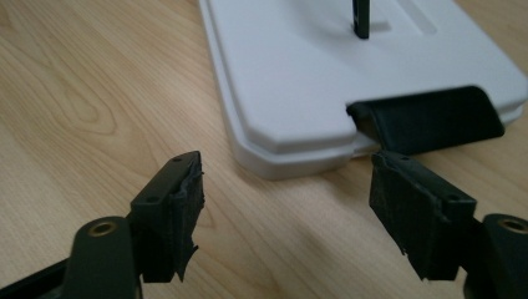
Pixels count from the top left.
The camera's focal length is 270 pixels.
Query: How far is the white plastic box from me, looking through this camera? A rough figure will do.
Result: I'd say 143 millimetres.
